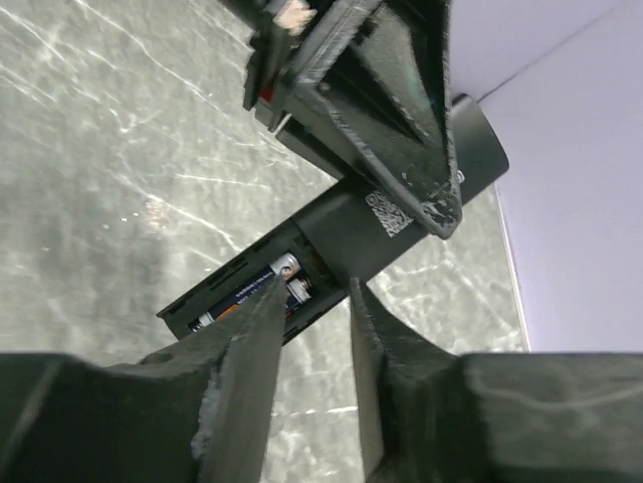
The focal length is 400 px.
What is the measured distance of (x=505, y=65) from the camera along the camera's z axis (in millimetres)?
715

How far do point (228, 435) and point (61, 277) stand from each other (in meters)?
0.277

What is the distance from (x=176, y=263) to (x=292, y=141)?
0.224 m

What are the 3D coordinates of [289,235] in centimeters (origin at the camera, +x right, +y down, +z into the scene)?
(-1.5, -0.1, 14.8)

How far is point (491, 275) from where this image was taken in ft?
2.041

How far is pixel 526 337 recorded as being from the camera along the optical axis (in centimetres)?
62.6

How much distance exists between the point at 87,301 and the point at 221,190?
0.507 feet

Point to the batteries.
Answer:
[246,295]

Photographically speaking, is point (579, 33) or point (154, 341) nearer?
point (154, 341)

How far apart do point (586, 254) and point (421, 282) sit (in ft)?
0.930

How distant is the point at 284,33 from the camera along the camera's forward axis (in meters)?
0.110

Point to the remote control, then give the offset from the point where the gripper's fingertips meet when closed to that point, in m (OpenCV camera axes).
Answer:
(346, 236), offset (0.012, -0.019, 0.001)

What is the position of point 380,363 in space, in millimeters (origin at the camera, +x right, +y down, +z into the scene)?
(10, 23, 73)

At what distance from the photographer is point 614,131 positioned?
0.591m

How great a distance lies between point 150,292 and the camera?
0.324 meters

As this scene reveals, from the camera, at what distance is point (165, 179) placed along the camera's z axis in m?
0.362

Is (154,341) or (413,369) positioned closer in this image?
(413,369)

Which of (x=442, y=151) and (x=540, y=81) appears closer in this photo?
(x=442, y=151)

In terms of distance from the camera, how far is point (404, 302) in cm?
49.1
